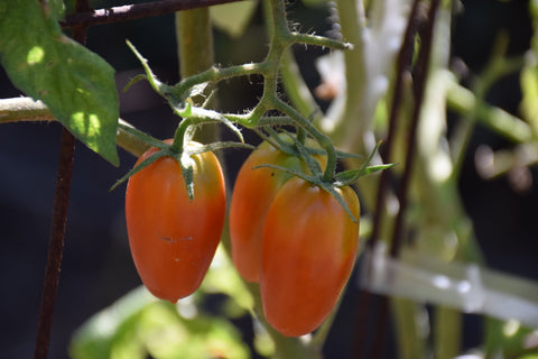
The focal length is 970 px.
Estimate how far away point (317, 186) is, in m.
0.372
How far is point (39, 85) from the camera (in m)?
0.329
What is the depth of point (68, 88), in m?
0.332
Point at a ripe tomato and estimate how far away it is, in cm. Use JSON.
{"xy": [175, 223], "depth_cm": 36.9}
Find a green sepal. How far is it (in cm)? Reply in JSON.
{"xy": [219, 147], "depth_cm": 37.5}
